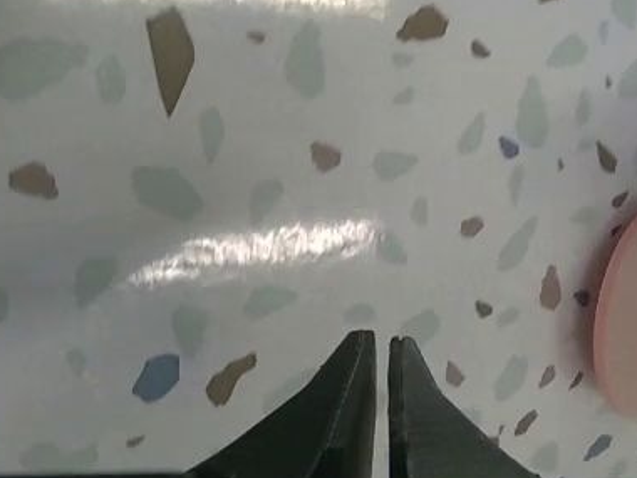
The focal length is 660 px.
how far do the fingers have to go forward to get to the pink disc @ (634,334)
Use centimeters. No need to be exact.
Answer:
7
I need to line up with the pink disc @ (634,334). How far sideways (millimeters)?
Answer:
right by 96
